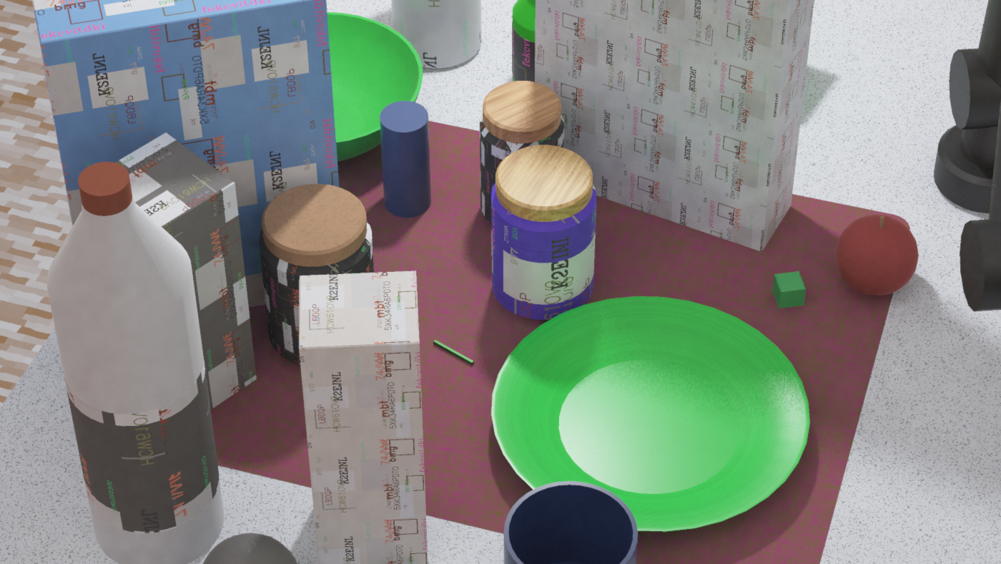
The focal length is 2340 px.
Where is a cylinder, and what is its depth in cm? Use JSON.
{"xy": [405, 159], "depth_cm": 176.4}
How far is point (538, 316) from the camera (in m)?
1.716
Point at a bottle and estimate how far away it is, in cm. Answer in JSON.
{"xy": [135, 378], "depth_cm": 143.0}
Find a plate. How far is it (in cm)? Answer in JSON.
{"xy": [653, 409], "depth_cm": 165.7}
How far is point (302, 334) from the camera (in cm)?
141.9
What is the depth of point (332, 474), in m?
1.493
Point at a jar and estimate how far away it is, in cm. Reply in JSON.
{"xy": [543, 232], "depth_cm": 165.7}
